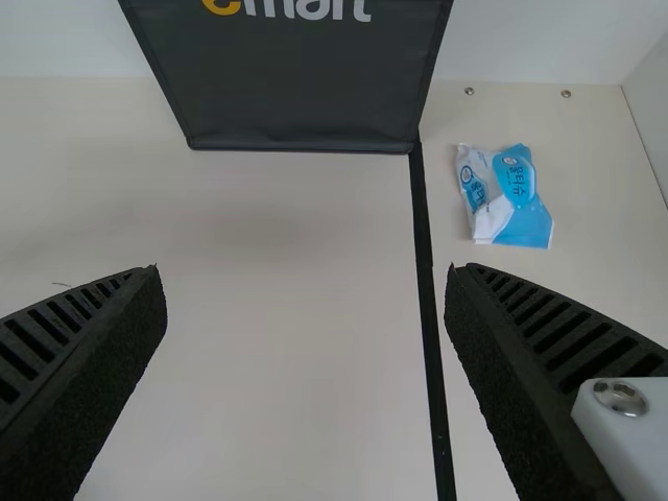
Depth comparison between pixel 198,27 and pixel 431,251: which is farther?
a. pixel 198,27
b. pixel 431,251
b
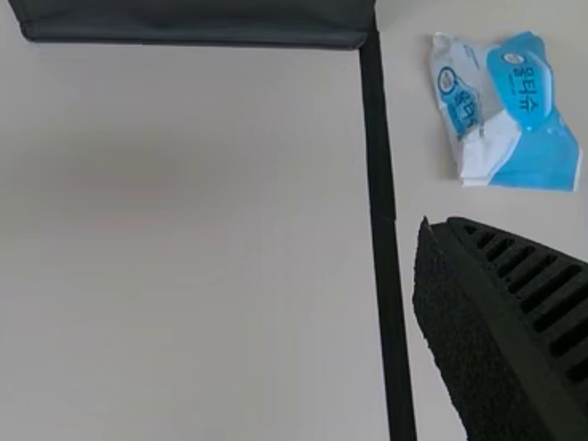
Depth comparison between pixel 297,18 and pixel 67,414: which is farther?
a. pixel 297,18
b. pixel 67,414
a
